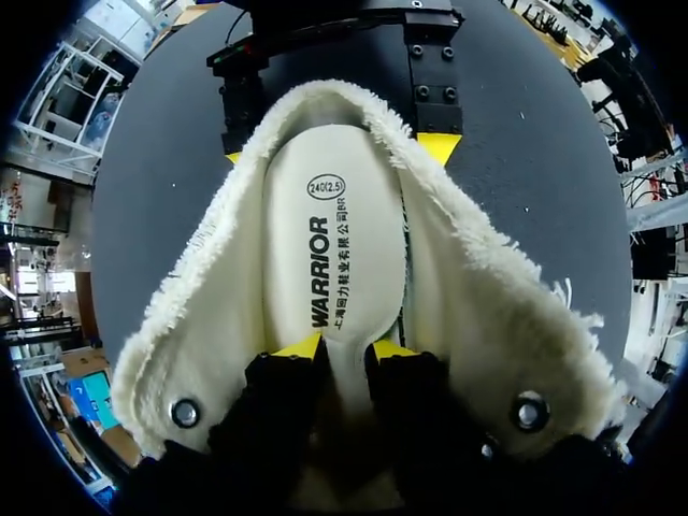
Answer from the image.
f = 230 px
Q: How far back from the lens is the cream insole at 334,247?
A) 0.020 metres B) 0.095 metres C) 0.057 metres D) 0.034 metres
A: B
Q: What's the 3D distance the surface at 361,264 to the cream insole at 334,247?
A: 0.013 metres
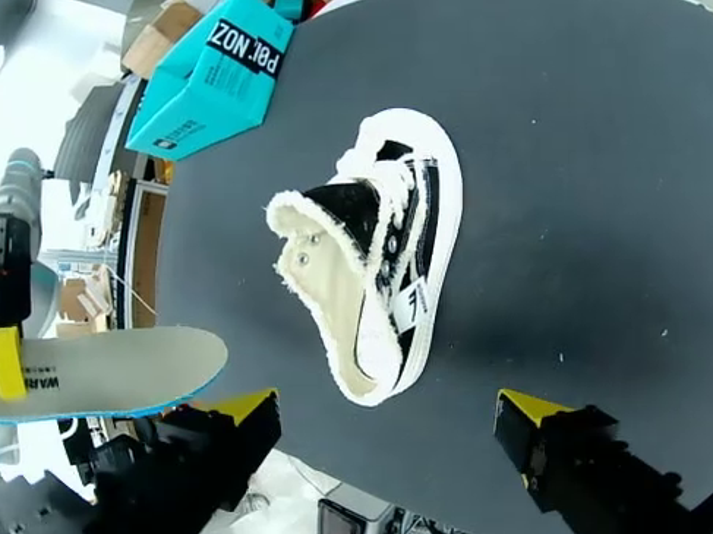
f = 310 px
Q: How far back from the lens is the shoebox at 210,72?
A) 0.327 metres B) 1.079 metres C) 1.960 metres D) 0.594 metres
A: A
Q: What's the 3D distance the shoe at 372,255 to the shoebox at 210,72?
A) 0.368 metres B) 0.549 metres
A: A
